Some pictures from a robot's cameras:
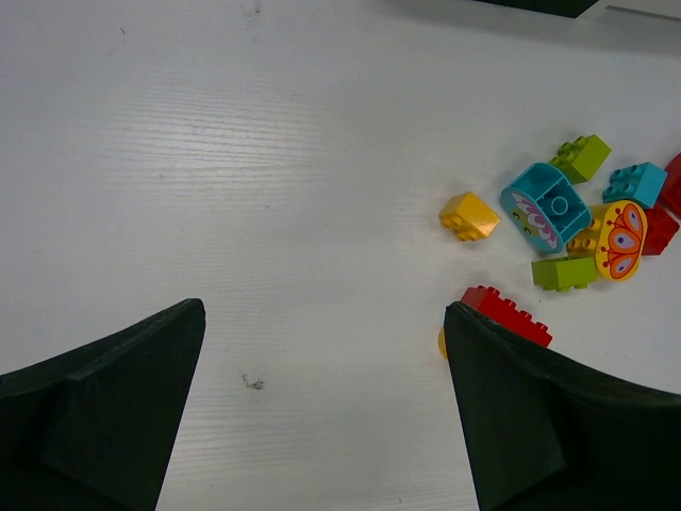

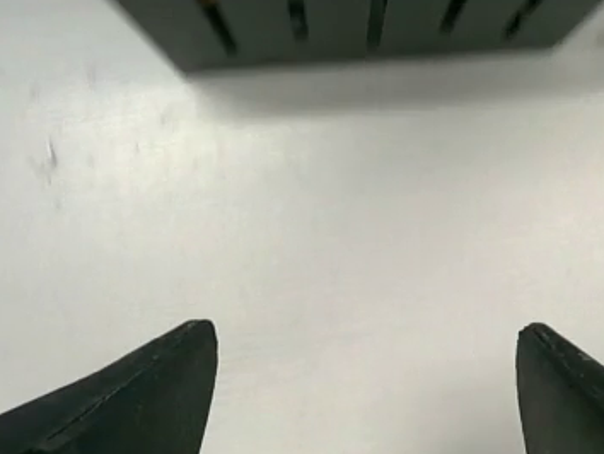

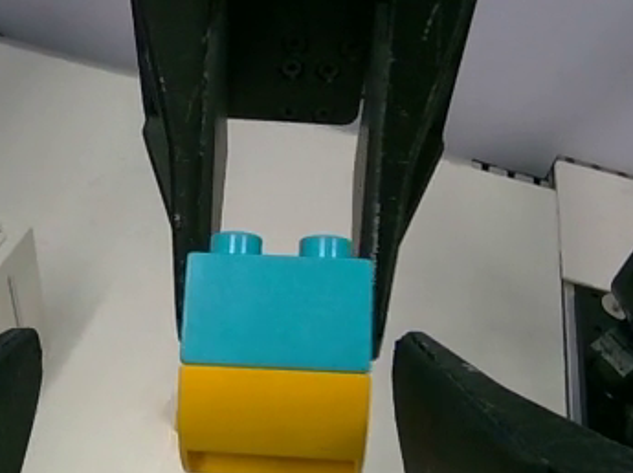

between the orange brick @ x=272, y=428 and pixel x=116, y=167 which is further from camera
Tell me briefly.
Pixel x=116, y=167 is further away.
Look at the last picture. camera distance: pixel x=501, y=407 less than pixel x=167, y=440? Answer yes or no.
yes
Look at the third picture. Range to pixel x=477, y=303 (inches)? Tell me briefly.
Pixel x=477, y=303 sits about 26.3 in away.
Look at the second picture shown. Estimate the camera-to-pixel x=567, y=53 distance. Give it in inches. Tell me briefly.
Pixel x=567, y=53 sits about 13.1 in away.
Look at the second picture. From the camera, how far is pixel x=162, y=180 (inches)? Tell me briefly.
It's 13.6 in away.
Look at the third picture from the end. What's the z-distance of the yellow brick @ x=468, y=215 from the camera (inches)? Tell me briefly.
About 11.6 in from the camera.
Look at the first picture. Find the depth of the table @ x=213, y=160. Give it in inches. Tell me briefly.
Estimated at 11.7 in.
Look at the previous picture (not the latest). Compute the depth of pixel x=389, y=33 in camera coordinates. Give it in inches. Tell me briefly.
11.3 in from the camera.
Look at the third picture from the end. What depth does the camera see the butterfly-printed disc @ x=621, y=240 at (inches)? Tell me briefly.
It's roughly 12.3 in from the lens.
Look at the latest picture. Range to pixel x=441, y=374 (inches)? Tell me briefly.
About 4.6 in from the camera.
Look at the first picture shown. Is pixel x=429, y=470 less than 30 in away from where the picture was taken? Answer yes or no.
yes
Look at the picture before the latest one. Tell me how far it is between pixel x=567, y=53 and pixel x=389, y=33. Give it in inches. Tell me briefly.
4.3 in
